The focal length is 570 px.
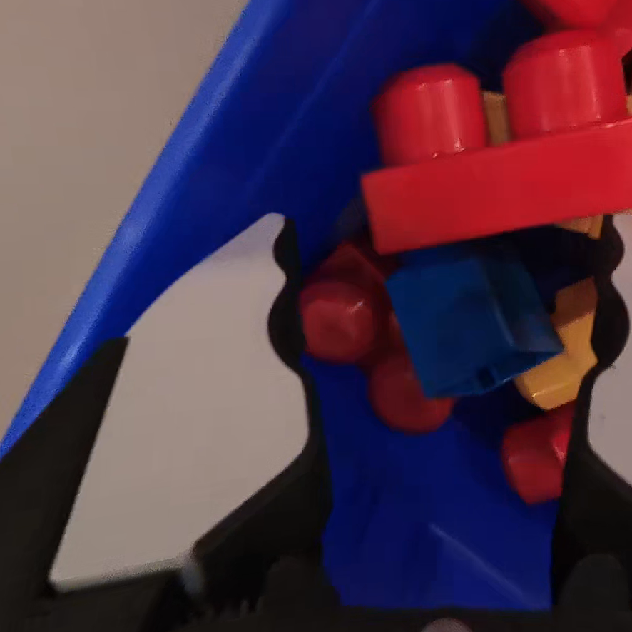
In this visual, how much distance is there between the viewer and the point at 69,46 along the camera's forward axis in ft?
0.710

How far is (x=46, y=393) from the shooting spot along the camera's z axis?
0.128 meters

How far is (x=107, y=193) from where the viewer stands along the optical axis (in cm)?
23.4

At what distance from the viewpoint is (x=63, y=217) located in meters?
0.245

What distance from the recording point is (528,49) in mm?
114

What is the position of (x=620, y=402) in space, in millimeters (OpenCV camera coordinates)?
(41, 12, 71)

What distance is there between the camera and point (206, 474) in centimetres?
7.6

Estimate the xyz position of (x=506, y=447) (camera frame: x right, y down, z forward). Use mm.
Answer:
(64, 42, 183)

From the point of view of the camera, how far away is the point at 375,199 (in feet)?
0.407

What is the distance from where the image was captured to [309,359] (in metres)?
0.186

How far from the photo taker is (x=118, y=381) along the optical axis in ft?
0.301
